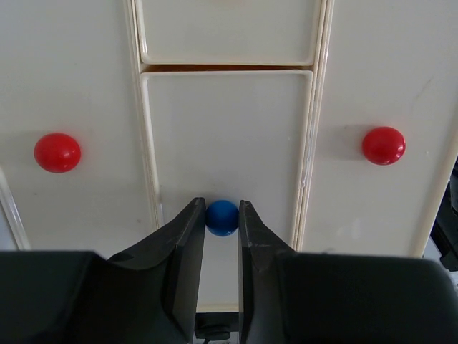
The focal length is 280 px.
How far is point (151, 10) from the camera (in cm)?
11.5
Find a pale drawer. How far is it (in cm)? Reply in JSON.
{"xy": [229, 135], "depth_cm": 13.9}
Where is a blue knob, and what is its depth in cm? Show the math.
Location: (222, 218)
Edge pixels: (222, 200), (222, 236)
Apparent size = 236 - 200 = 36 px
True size: about 1.9 cm
Depth = focal length * true size / apparent size = 280 * 1.9 / 36 = 14.8 cm
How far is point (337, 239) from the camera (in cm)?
16.8
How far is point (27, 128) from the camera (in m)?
0.13
